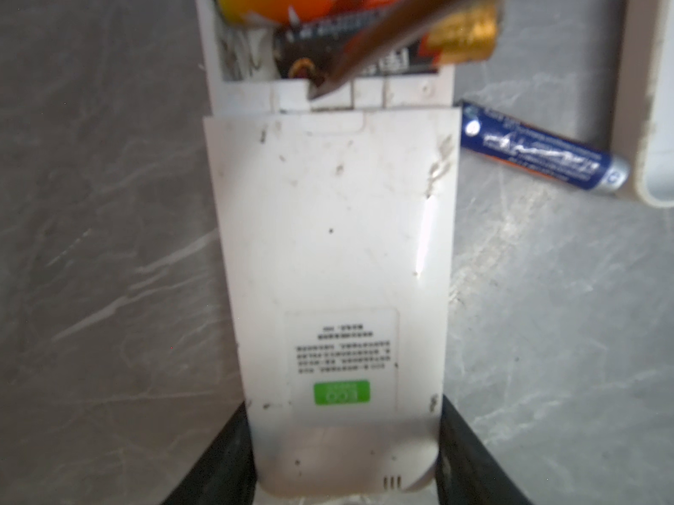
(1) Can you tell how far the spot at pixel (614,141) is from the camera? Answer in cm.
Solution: Estimated at 7.1 centimetres.
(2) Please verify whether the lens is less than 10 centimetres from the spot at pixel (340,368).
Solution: Yes
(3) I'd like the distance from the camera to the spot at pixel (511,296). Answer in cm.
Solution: Roughly 8.4 centimetres from the viewpoint.
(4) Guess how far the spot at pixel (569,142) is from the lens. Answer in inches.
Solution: Maybe 2.6 inches.
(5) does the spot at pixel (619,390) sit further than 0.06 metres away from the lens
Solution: Yes
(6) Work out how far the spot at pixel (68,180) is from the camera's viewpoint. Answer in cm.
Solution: Roughly 8.5 centimetres from the viewpoint.
